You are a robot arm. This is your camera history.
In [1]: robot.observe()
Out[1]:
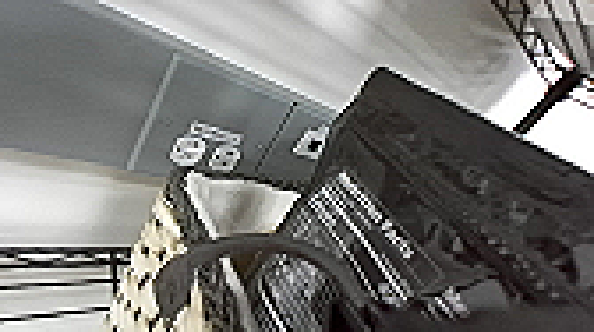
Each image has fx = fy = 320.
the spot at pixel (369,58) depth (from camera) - 40.2 centimetres.
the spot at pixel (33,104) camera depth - 23.0 centimetres.
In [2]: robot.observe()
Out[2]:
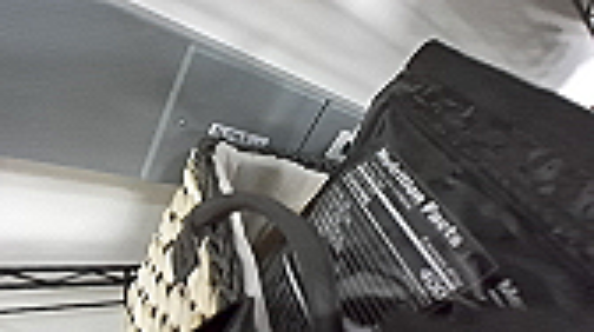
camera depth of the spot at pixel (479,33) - 38.2 centimetres.
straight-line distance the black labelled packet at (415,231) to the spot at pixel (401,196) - 2.0 centimetres.
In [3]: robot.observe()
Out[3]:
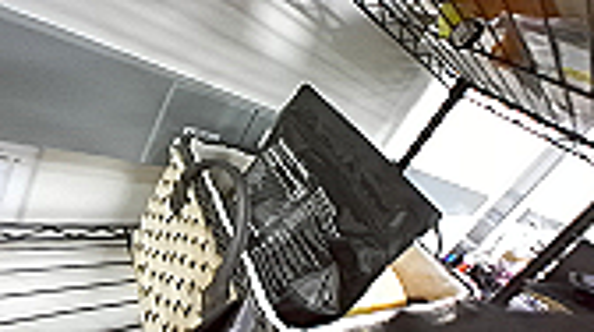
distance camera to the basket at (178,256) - 33.9 centimetres.
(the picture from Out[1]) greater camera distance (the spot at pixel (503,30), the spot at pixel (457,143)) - The spot at pixel (503,30).
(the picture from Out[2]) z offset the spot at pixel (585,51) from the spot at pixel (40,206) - 19.4 centimetres.
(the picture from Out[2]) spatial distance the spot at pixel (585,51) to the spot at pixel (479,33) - 23.5 centimetres.
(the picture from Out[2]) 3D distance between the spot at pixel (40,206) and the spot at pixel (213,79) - 19.6 centimetres.
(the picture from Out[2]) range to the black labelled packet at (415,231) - 15.4 centimetres.
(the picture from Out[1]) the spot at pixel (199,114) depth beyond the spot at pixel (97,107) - 4.2 centimetres.
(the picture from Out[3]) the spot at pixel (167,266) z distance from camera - 35.0 centimetres.
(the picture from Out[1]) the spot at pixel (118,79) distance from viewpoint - 24.4 centimetres.
